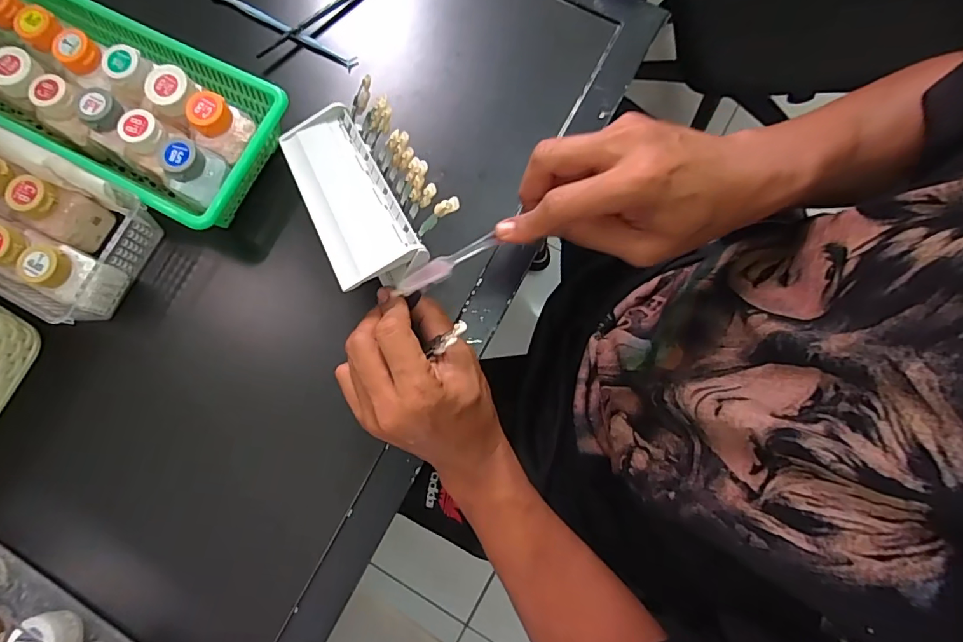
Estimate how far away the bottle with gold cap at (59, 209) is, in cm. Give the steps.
Opposite edges: (6, 186), (108, 236)
Real span: about 9.1 cm
Apparent span = sqrt((108 - 6)^2 + (236 - 186)^2) = 114 px
Focal length: about 490 px
Depth = focal length * real span / apparent span = 490 * 9.1 / 114 = 39.1 cm
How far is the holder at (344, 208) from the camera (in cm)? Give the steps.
Opposite edges: (302, 121), (394, 285)
Real span: about 14.0 cm
Apparent span = sqrt((394 - 302)^2 + (285 - 121)^2) = 188 px
Depth = focal length * real span / apparent span = 490 * 14.0 / 188 = 36.5 cm
